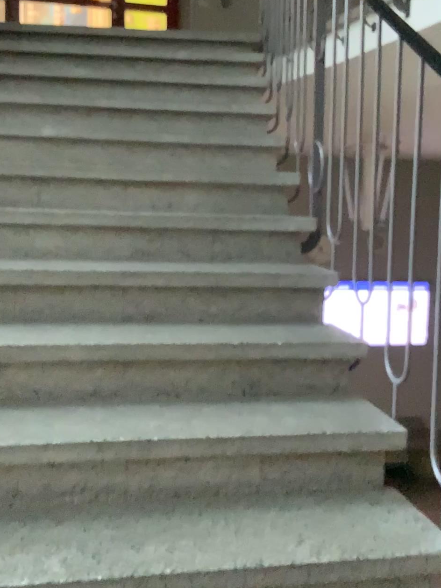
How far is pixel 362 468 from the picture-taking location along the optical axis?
1798 millimetres

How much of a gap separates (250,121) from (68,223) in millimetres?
1186

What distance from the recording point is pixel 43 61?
3837 mm

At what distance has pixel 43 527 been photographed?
1.56m

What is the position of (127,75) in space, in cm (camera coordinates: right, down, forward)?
(-46, -108, 375)

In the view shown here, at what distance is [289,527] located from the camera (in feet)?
5.25

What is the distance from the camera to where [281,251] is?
2.57m

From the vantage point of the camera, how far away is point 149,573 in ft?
4.60

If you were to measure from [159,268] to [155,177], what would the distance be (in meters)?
0.64

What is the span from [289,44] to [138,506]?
1925mm

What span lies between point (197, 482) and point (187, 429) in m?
0.14

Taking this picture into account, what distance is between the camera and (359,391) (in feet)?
6.57

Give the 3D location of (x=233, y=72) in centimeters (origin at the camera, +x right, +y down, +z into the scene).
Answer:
(6, -113, 382)

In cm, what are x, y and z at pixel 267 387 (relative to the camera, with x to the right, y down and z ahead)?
(13, 25, 201)

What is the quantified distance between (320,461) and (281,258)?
919 millimetres

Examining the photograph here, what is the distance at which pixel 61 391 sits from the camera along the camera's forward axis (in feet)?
6.30

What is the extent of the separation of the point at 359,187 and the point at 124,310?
0.77 metres

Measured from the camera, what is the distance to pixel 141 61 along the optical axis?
3905mm
